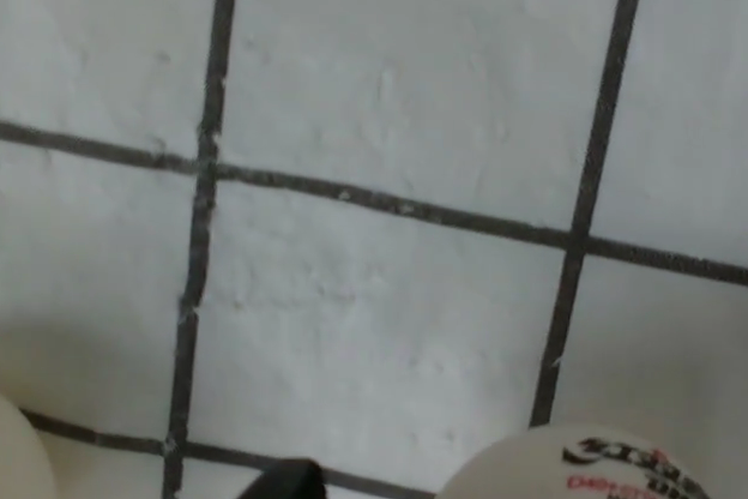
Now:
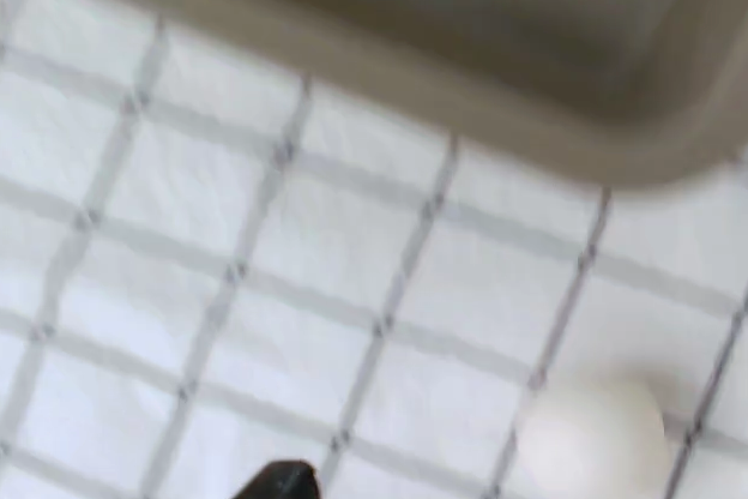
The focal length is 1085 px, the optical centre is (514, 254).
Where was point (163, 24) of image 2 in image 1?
out of view
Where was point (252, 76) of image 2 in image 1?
out of view
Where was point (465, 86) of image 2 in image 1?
out of view
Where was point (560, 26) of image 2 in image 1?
out of view
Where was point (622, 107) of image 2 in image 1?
out of view
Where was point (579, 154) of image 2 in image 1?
out of view
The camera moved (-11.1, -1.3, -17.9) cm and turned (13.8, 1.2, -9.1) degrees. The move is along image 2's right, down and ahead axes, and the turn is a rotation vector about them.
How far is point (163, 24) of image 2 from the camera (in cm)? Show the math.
Same point in image 1: out of view, so can't triangulate
Depth ≈ 32.8 cm
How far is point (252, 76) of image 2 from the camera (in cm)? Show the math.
Same point in image 1: out of view, so can't triangulate
Depth ≈ 32.6 cm
